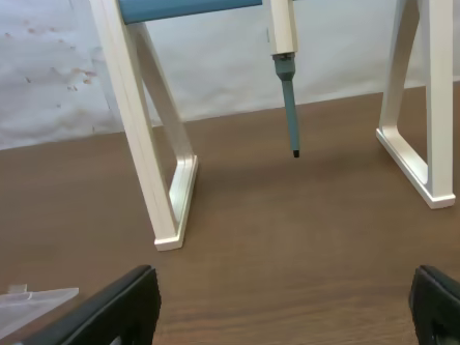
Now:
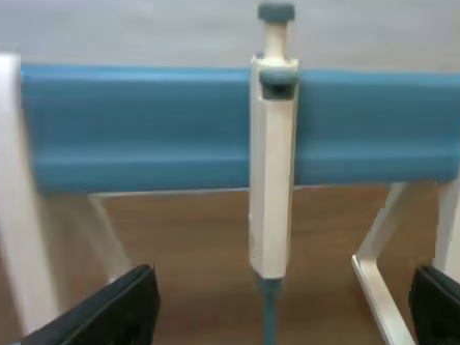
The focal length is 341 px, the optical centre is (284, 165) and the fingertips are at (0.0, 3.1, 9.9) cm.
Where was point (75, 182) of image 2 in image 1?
[144, 11]
